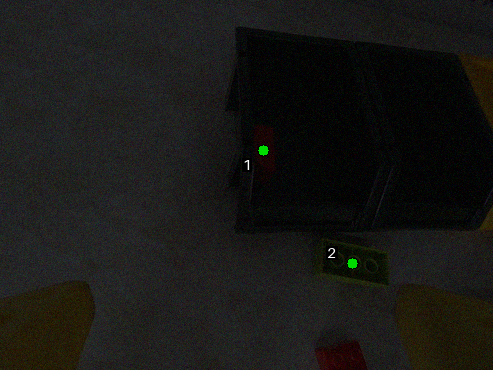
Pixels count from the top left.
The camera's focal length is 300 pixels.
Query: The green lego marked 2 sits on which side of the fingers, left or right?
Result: Right.
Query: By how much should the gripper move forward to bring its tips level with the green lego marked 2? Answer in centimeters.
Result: 14.8 cm.
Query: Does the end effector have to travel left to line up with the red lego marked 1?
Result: No.
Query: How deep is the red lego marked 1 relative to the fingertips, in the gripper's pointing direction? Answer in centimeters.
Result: 19.8 cm.
